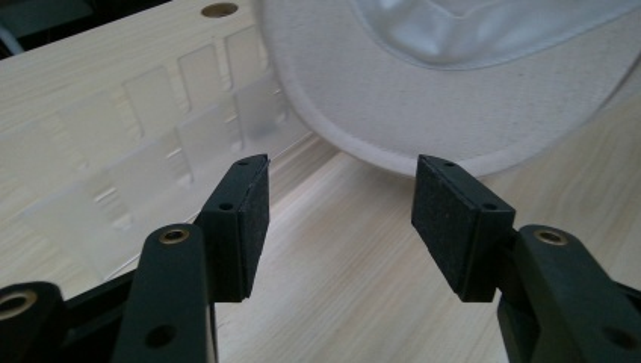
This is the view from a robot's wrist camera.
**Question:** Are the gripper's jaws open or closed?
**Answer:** The gripper's jaws are open.

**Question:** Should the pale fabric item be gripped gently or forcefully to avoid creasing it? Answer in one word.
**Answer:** Gently

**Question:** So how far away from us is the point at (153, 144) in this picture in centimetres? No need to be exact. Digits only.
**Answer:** 17

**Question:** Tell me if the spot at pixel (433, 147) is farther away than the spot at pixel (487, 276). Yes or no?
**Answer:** Yes.

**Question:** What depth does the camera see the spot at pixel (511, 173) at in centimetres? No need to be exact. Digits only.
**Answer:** 24

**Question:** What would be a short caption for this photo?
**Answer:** Gripper near a pale fabric item

